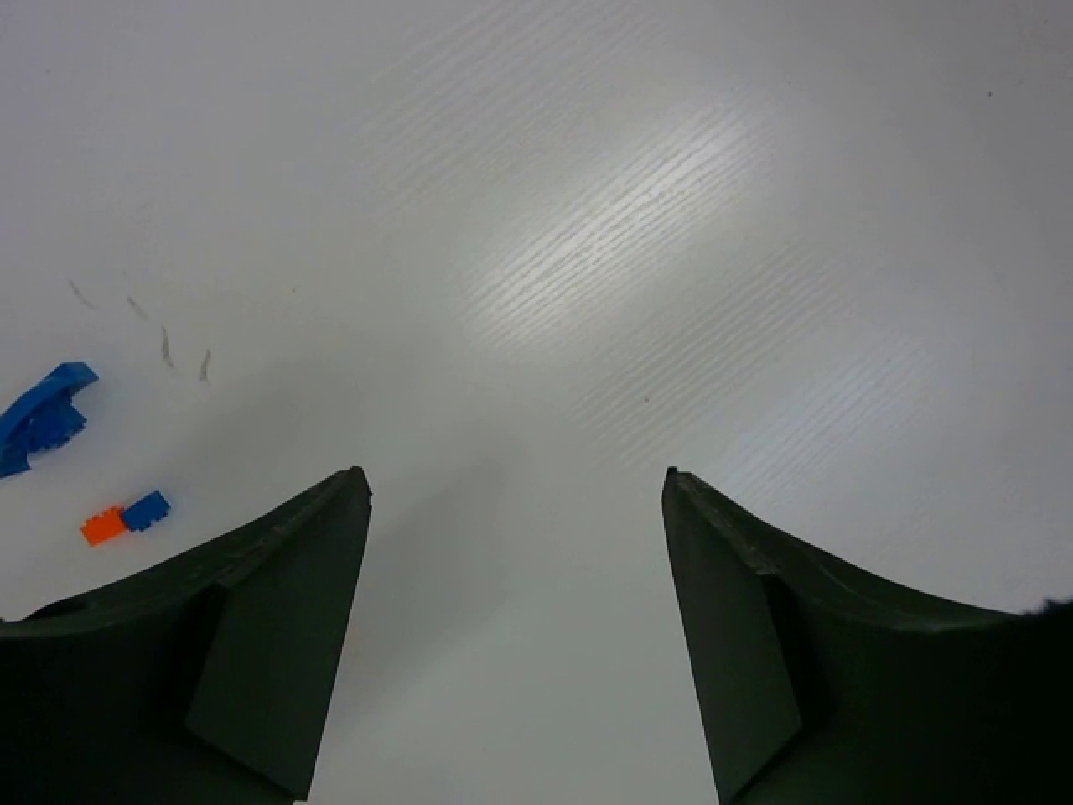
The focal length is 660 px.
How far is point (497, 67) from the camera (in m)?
0.287
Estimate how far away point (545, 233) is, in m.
0.296
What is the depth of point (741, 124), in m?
0.306
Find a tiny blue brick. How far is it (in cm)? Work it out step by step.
Position in the image: (151, 510)
Opposite edges: (126, 524), (166, 500)
Size in the image = √((166 − 126)² + (524 − 500)²) = 47 px
Real size ≈ 1.9 cm
Depth = focal length × real size / size in the image = 660 × 1.9 / 47 = 26.7 cm
